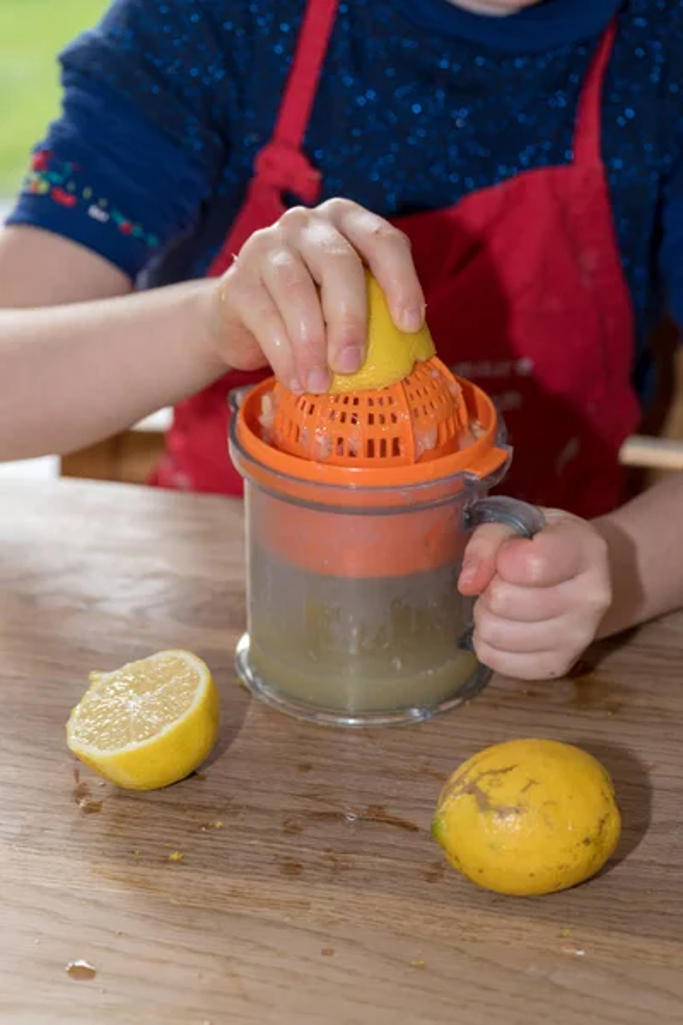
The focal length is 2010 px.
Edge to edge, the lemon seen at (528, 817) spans 6.2 cm.
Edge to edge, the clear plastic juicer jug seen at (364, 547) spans 12.7 cm.
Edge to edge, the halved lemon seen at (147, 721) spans 6.7 cm.
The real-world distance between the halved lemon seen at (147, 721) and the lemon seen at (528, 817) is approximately 17.4 cm.
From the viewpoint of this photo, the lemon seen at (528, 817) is 80.8 cm away.
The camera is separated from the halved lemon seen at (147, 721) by 87.2 cm.
